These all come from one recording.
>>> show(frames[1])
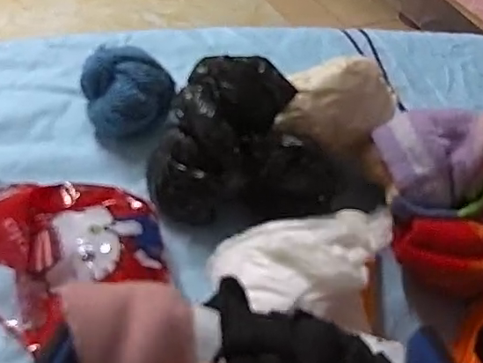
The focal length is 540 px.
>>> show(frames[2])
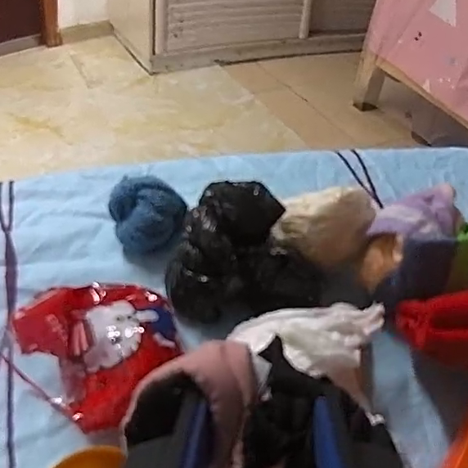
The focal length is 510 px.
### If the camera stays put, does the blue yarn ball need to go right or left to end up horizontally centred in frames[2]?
right

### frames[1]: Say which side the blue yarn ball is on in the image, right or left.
left

